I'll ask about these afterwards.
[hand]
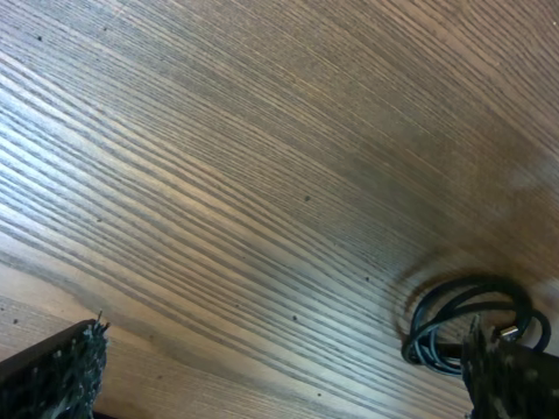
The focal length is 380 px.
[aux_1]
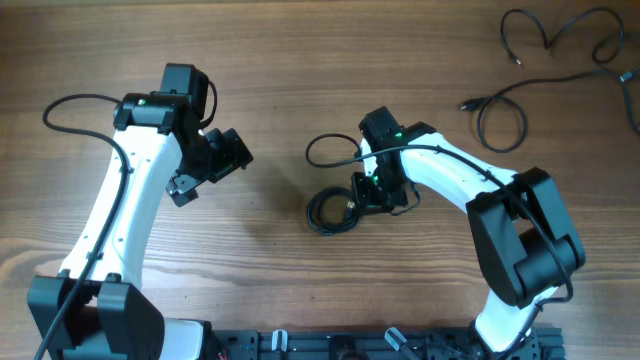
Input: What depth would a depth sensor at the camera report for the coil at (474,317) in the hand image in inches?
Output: I'd estimate 11.3 inches.
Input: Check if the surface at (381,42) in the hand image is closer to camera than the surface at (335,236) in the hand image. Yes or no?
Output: yes
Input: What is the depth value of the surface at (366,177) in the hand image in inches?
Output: Looks like 9.1 inches.
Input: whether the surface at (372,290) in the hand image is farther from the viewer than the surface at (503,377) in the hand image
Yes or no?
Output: yes
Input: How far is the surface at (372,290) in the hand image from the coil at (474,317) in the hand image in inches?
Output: About 3.6 inches.
